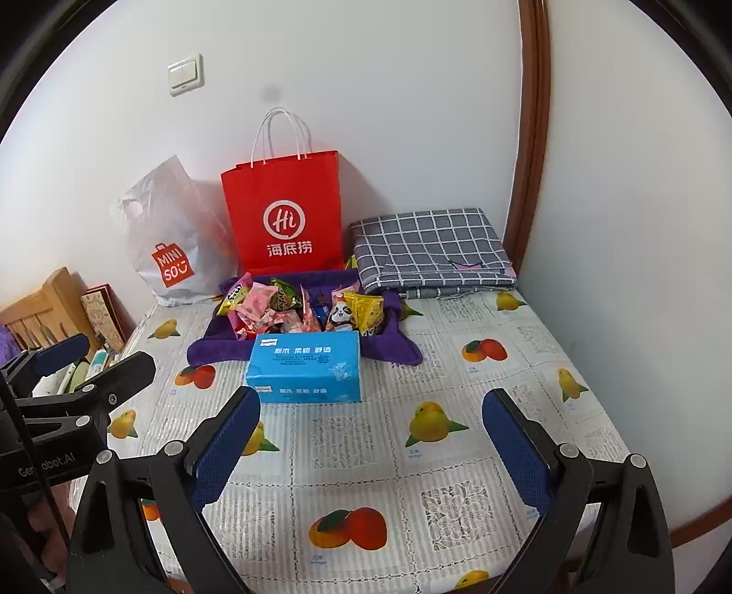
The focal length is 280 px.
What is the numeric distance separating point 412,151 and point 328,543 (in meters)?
0.719

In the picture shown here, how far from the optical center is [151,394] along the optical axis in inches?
14.15

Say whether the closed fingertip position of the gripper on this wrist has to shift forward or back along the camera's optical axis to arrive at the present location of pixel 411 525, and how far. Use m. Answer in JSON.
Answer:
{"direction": "forward", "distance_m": 0.110}

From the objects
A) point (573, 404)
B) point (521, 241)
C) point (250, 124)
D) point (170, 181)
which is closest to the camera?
point (573, 404)

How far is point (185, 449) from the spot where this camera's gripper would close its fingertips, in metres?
0.087

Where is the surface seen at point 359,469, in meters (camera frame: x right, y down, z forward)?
(-0.015, 0.186, 0.295)

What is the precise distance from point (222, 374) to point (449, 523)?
1.304ft

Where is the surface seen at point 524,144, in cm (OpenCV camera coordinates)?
(38.1, -41.8, 53.8)

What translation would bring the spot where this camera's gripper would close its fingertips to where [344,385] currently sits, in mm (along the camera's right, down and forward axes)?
(-37, 59, 225)

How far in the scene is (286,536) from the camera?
0.224 meters

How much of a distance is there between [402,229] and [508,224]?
12.70 inches

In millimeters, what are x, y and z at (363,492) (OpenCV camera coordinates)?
(-9, 206, 272)

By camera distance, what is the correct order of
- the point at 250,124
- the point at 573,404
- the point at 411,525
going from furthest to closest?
the point at 250,124 > the point at 573,404 > the point at 411,525

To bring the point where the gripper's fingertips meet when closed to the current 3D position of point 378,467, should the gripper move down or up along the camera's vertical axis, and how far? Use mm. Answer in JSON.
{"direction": "down", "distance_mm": 149}

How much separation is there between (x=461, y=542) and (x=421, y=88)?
777 millimetres

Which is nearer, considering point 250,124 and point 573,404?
point 573,404

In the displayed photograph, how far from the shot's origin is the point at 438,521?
241 millimetres

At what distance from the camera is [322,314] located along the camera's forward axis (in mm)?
490

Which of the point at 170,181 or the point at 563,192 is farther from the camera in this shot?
the point at 563,192

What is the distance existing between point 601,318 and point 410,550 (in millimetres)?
559

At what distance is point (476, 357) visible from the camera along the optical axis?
0.434m

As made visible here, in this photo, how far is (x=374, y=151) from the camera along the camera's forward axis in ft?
1.829

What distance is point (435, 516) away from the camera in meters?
0.246

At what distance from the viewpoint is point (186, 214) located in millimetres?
442

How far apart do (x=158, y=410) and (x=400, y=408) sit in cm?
38.8

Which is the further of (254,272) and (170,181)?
(254,272)

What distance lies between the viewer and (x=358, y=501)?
0.264 meters
